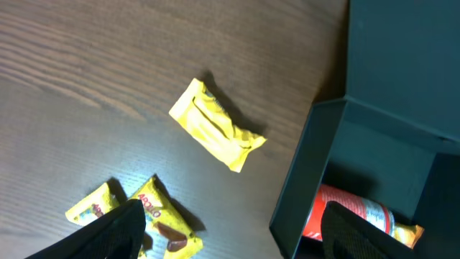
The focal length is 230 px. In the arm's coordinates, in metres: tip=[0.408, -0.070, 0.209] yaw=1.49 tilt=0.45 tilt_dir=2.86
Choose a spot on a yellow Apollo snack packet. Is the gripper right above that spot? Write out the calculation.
Yellow Apollo snack packet: at (228, 141)
Spot straight below the gripper: (215, 155)
Offset right in the image ≈ 0.016 m
Offset up in the image ≈ 0.017 m
Image right, in the arm's axes = (cos(yaw), sin(yaw)) = (cos(1.49), sin(1.49)) = (0.081, 0.997)
Image up, in the arm's axes = (-sin(yaw), cos(yaw)) = (-0.997, 0.081)
Move = offset right * image right + offset up * image up = 0.016 * (0.081, 0.997) + 0.017 * (-0.997, 0.081) = (-0.016, 0.017) m
New position = tip + move = (0.408, -0.070) + (-0.016, 0.017) = (0.392, -0.053) m
Length of the move = sqrt((-0.016)^2 + 0.017^2) = 0.023 m
Lined up (within 0.02 m)? 0.023 >= 0.02, so no
